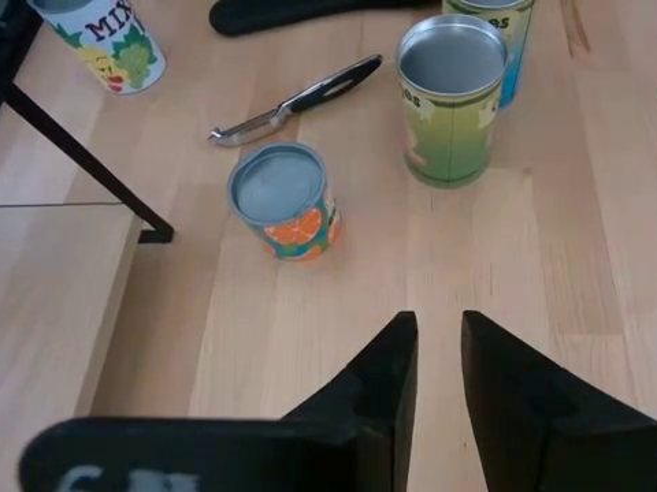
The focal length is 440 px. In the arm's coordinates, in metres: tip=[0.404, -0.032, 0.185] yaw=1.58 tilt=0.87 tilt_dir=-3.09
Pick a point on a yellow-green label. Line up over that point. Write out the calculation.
Yellow-green label: pixel (448, 144)
Where the gripper would land: (429, 431)
Offset right in the image ≈ 0.020 m
Offset up in the image ≈ 0.168 m
Image right, in the arm's axes = (cos(yaw), sin(yaw)) = (cos(1.58), sin(1.58)) = (-0.009, 1.000)
Image up, in the arm's axes = (-sin(yaw), cos(yaw)) = (-1.000, -0.009)
Move = offset right · image right + offset up · image up = 0.020 · (-0.009, 1.000) + 0.168 · (-1.000, -0.009) = (-0.168, 0.018) m
Goal = tip + move = (0.404, -0.032) + (-0.168, 0.018) = (0.236, -0.014) m
Distance to move = √((-0.168)² + 0.018²) = 0.169 m
Lined up before moving (within 0.02 m)? 0.169 ≥ 0.02, so no
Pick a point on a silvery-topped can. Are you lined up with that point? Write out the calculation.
Silvery-topped can: pixel (97, 26)
Where the gripper would land: (429, 431)
Offset right in the image ≈ -0.249 m
Offset up in the image ≈ 0.289 m
Image right, in the arm's axes = (cos(yaw), sin(yaw)) = (cos(1.58), sin(1.58)) = (-0.009, 1.000)
Image up, in the arm's axes = (-sin(yaw), cos(yaw)) = (-1.000, -0.009)
Move = offset right · image right + offset up · image up = -0.249 · (-0.009, 1.000) + 0.289 · (-1.000, -0.009) = (-0.287, -0.252) m
Goal = tip + move = (0.404, -0.032) + (-0.287, -0.252) = (0.117, -0.284) m
Distance to move = √((-0.287)² + (-0.252)²) = 0.382 m
Lined up (within 0.02 m)? 0.382 ≥ 0.02, so no
